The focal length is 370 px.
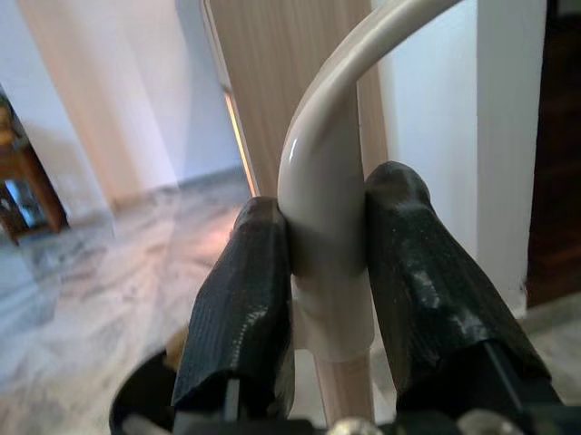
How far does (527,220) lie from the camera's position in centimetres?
87.3

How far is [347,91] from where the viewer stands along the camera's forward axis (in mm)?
69

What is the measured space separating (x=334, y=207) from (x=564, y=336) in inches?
47.14

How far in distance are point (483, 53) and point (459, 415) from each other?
32.58 inches

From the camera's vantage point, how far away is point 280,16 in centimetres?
97.4

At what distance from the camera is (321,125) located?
0.072 meters

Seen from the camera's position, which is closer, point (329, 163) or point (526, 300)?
point (329, 163)

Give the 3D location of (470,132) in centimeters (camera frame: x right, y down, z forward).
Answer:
(40.0, -17.3, 81.6)

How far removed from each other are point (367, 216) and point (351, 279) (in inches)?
0.66

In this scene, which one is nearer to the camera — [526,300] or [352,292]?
[352,292]

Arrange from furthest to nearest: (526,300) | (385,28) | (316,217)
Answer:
(526,300) > (316,217) > (385,28)

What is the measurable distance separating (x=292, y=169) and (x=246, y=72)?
101.8cm

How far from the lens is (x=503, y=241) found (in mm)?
877

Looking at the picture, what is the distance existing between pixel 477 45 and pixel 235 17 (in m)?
0.589

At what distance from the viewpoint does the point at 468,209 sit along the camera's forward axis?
0.884 meters

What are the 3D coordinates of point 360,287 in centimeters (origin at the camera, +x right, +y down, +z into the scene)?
(1.8, 2.0, 9.4)

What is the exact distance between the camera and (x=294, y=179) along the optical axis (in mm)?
79

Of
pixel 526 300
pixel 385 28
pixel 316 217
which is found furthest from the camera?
pixel 526 300

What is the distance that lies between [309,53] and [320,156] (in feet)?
3.440

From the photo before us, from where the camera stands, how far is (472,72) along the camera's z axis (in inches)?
30.51

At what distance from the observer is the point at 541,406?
75mm

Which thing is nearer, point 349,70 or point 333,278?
point 349,70

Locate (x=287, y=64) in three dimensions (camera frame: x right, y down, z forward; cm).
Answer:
(-1.2, -41.1, 103.1)
